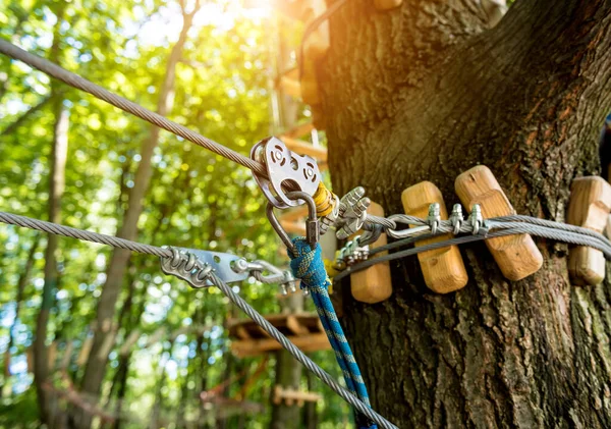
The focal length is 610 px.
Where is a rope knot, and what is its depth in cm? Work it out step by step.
Location: (309, 265)
Edges: (294, 238), (324, 289)
Size in pixels = sqrt((324 - 294)^2 + (289 - 238)^2) = 59 px
True size: about 6.5 cm
Depth = focal length * true size / size in pixels = 610 * 6.5 / 59 = 67.2 cm
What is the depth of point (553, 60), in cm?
83.9
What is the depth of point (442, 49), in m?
1.01
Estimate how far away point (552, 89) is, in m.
0.84
